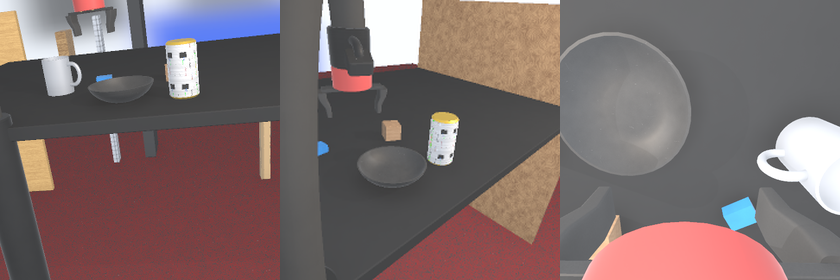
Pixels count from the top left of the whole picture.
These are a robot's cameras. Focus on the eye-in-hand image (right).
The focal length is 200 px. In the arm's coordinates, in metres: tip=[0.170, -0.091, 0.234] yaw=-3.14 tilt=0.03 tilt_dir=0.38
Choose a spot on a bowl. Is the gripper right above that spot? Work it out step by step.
Bowl: at (619, 103)
Going straight down, the gripper lands at: (688, 130)
Gap right in the image ≈ -0.085 m
Gap up in the image ≈ 0.034 m
Image right, in the arm's axes = (cos(yaw), sin(yaw)) = (cos(-3.14), sin(-3.14)) = (-1.000, -0.002)
Image up, in the arm's axes = (-sin(yaw), cos(yaw)) = (0.002, -1.000)
Move = gap right * image right + gap up * image up = -0.085 * (-1.000, -0.002) + 0.034 * (0.002, -1.000) = (0.085, -0.034) m
Target = tip + move = (0.170, -0.091) + (0.085, -0.034) = (0.255, -0.125) m
Distance to move = sqrt(0.085^2 + (-0.034)^2) = 0.092 m
Lined up (within 0.02 m)? 0.092 >= 0.02, so no
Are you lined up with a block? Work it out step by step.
Block: at (740, 214)
Going straight down, the gripper lands at: (688, 130)
Gap right in the image ≈ 0.074 m
Gap up in the image ≈ -0.115 m
Image right, in the arm's axes = (cos(yaw), sin(yaw)) = (cos(-3.14), sin(-3.14)) = (-1.000, -0.002)
Image up, in the arm's axes = (-sin(yaw), cos(yaw)) = (0.002, -1.000)
Move = gap right * image right + gap up * image up = 0.074 * (-1.000, -0.002) + (-0.115) * (0.002, -1.000) = (-0.074, 0.115) m
Target = tip + move = (0.170, -0.091) + (-0.074, 0.115) = (0.096, 0.024) m
Distance to move = sqrt((-0.074)^2 + 0.115^2) = 0.137 m
Lined up (within 0.02 m)? 0.137 >= 0.02, so no
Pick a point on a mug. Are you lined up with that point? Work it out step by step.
Mug: at (815, 155)
Going straight down, the gripper lands at: (688, 130)
Gap right in the image ≈ 0.118 m
Gap up in the image ≈ 0.002 m
Image right, in the arm's axes = (cos(yaw), sin(yaw)) = (cos(-3.14), sin(-3.14)) = (-1.000, -0.002)
Image up, in the arm's axes = (-sin(yaw), cos(yaw)) = (0.002, -1.000)
Move = gap right * image right + gap up * image up = 0.118 * (-1.000, -0.002) + 0.002 * (0.002, -1.000) = (-0.118, -0.002) m
Target = tip + move = (0.170, -0.091) + (-0.118, -0.002) = (0.052, -0.093) m
Distance to move = sqrt((-0.118)^2 + (-0.002)^2) = 0.118 m
Lined up (within 0.02 m)? 0.118 >= 0.02, so no
